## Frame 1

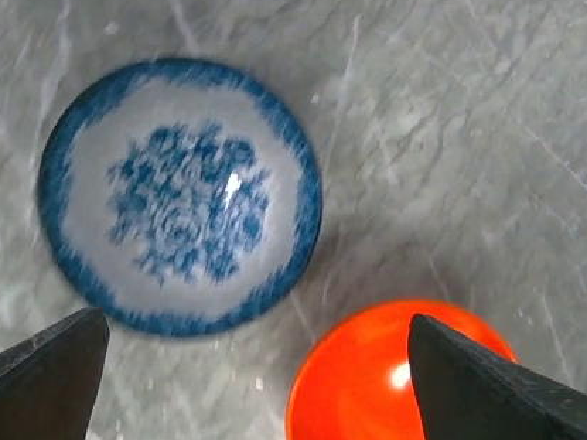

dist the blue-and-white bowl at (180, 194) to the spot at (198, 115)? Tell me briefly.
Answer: ~4 cm
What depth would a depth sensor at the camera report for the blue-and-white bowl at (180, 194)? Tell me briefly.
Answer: 28 cm or so.
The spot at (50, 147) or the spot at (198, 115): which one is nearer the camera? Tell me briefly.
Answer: The spot at (50, 147).
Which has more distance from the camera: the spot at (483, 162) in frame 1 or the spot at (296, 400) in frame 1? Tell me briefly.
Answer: The spot at (483, 162) in frame 1, by depth.
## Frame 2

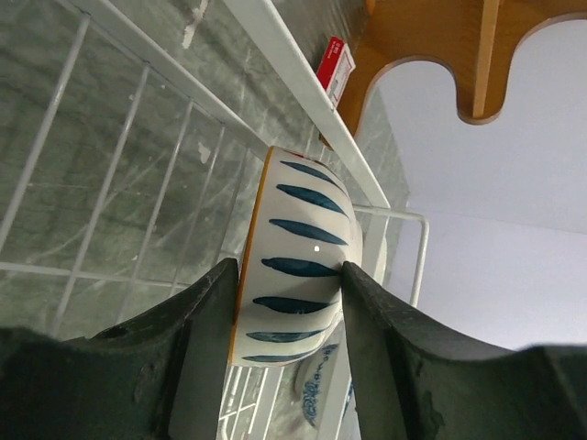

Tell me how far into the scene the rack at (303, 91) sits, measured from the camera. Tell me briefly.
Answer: Roughly 14 cm.
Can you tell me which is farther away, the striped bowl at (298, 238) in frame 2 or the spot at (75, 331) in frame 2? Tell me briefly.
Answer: I think the spot at (75, 331) in frame 2.
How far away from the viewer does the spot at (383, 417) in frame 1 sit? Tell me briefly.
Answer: Somewhere near 28 cm.
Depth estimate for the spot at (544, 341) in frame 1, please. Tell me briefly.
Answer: Approximately 31 cm.
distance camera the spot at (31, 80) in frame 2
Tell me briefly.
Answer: Looks like 15 cm.
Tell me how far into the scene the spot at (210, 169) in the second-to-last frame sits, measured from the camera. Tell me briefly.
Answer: The camera is 28 cm from the spot at (210, 169) in the second-to-last frame.
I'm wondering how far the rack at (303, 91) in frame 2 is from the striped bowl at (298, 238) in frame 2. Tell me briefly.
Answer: Around 6 cm.
